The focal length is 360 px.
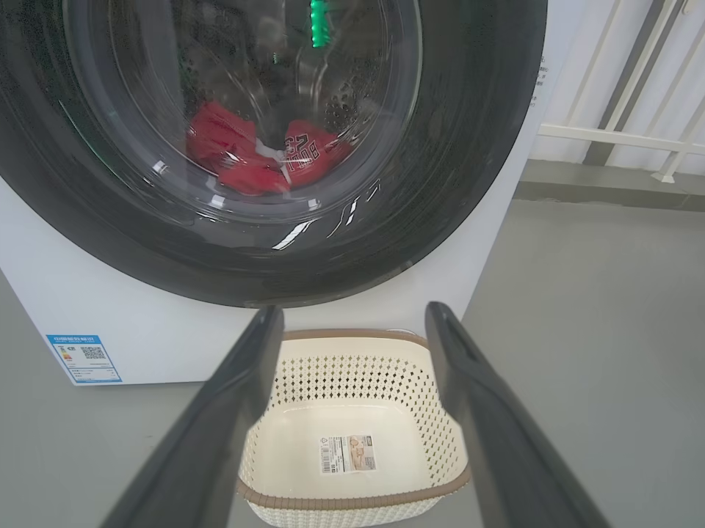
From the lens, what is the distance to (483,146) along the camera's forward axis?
343 millimetres

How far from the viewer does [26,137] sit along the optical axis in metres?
0.31

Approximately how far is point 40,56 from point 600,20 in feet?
5.24

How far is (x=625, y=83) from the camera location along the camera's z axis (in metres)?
1.34

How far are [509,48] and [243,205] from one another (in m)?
0.30

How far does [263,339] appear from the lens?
94mm

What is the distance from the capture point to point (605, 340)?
783 mm

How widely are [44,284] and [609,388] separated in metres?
0.94

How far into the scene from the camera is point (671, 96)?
1.34 metres

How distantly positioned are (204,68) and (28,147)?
0.20 m

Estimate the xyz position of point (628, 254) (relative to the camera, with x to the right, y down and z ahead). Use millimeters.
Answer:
(884, -31, 1127)

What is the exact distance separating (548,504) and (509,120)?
343mm

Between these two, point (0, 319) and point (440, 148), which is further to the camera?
point (0, 319)

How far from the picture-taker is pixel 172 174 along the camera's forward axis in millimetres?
387

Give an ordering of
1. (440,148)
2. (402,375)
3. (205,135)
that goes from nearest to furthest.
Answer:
(440,148), (205,135), (402,375)

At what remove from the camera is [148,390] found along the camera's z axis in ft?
1.86

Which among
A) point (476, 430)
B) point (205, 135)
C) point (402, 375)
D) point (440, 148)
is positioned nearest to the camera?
point (476, 430)

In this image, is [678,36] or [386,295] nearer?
[386,295]

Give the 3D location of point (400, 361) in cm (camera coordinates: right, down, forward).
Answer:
(7.4, 15.2, 54.8)

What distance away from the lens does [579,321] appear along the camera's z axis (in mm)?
828

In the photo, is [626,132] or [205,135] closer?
[205,135]

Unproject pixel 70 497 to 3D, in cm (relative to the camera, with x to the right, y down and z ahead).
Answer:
(-36.5, 30.3, 43.1)

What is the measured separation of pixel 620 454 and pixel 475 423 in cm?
71.0
